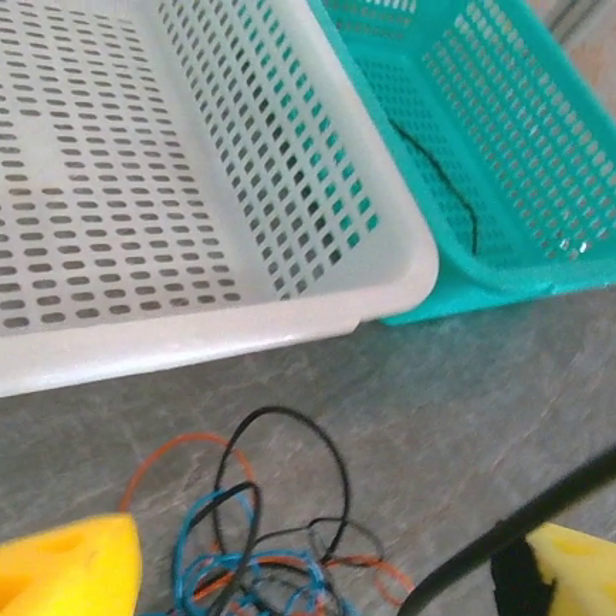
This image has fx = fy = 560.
Only counting the approach direction, the white basket at 110,188 is forward of the fingertip plane by 25 centimeters.
The sideways correction needed to align the end effector with the teal basket at 542,205 is 19 centimeters to the right.
Lining my fingers up with the white basket at 110,188 takes a sideways move of 12 centimeters to the left.
In the pointing direction, the distance still to close between the jaws and the teal basket at 542,205 is 40 centimeters.
Aiming the end effector at the white basket at 110,188 requires, in the camera image, a move up.
